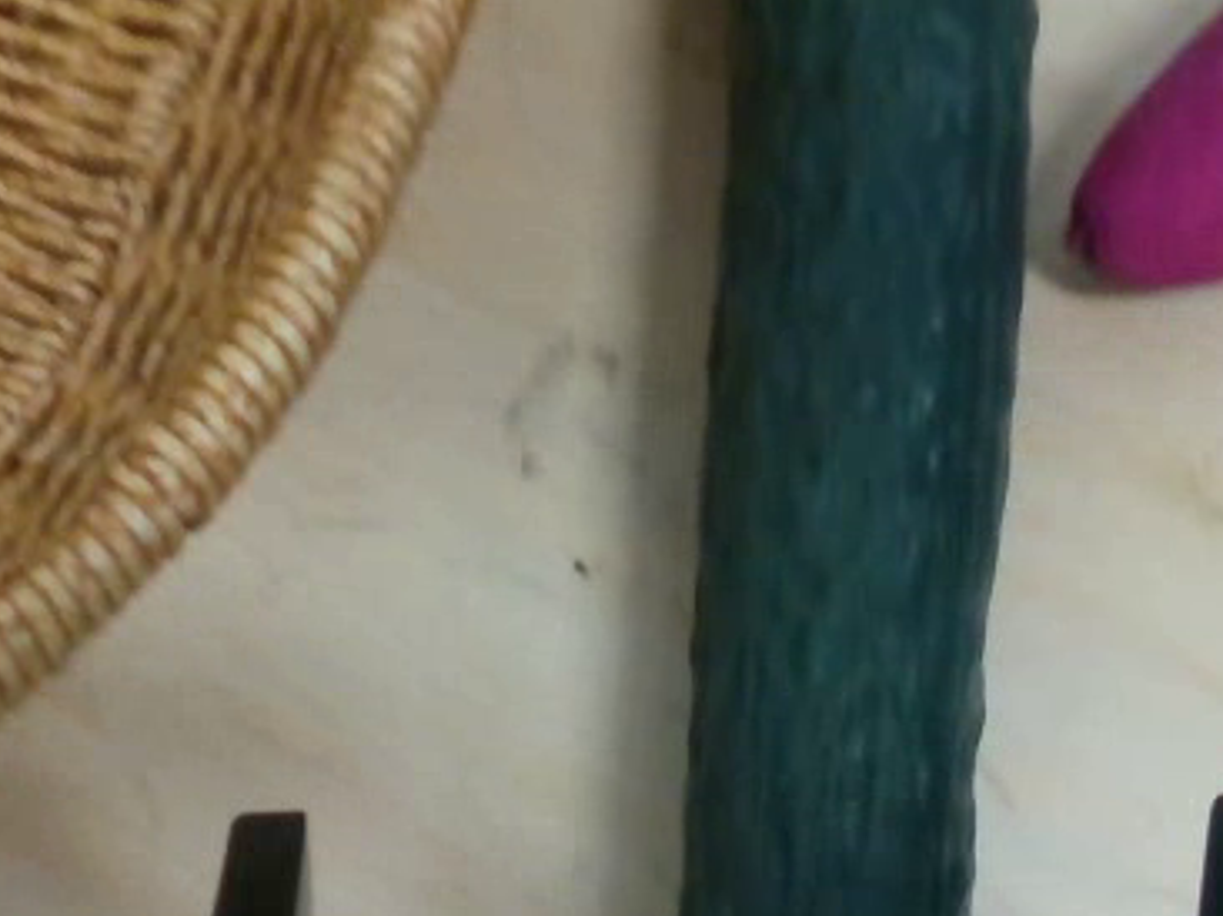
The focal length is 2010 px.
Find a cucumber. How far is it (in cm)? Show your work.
Position in the image: (887, 21)
Edge pixels: (703, 504), (996, 523)
Span in pixels = √((996 - 703)² + (523 - 504)²) = 294 px
True span ≈ 3.5 cm
Distance from the camera = focal length × true span / span in pixels = 2010 × 3.5 / 294 = 23.9 cm
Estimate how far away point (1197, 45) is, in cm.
26.4
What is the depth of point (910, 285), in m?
0.24
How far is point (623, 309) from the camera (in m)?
0.28
